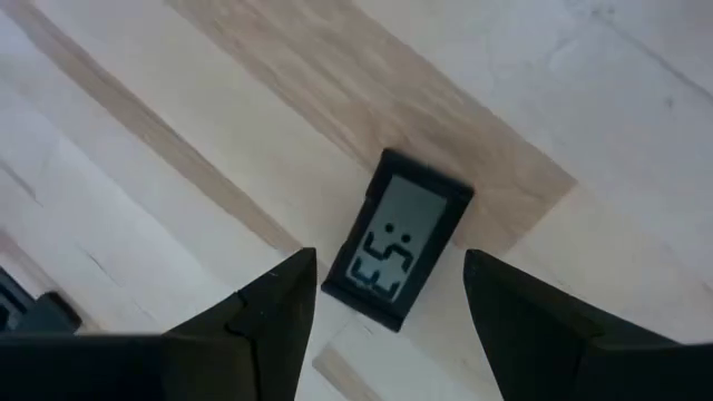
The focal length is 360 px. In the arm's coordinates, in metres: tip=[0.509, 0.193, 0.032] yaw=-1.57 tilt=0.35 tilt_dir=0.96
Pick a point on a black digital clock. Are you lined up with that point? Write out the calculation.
Black digital clock: at (417, 201)
Spot straight below the gripper: (404, 241)
Offset right in the picture ≈ 0.005 m
Offset up in the picture ≈ 0.015 m
Picture right, in the arm's axes = (cos(yaw), sin(yaw)) = (cos(-1.57), sin(-1.57)) = (0.001, -1.000)
Picture up, in the arm's axes = (-sin(yaw), cos(yaw)) = (1.000, 0.001)
Move = offset right × picture right + offset up × picture up = 0.005 × (0.001, -1.000) + 0.015 × (1.000, 0.001) = (0.015, -0.005) m
New position = tip + move = (0.509, 0.193) + (0.015, -0.005) = (0.524, 0.188) m
Distance to move = √(0.015² + (-0.005)²) = 0.016 m
Lined up (within 0.02 m)? 0.016 < 0.02, so yes
